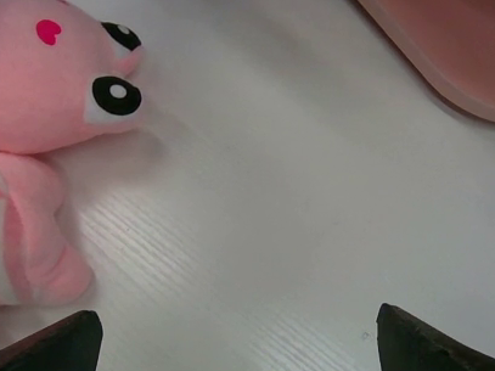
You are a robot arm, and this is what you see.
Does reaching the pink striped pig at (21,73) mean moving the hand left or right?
left
